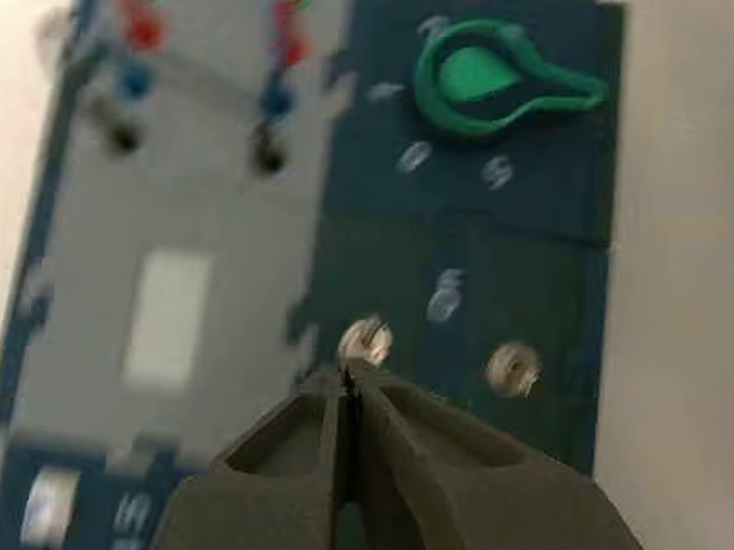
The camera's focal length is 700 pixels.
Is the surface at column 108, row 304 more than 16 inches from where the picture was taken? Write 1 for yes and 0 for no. 0
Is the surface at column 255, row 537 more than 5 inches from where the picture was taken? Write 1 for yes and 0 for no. 0
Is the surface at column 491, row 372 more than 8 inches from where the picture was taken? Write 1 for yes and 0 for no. 1
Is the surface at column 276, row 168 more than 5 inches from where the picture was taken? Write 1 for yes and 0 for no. 1
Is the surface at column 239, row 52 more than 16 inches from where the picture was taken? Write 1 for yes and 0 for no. 0
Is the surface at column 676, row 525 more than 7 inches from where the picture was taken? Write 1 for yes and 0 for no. 1
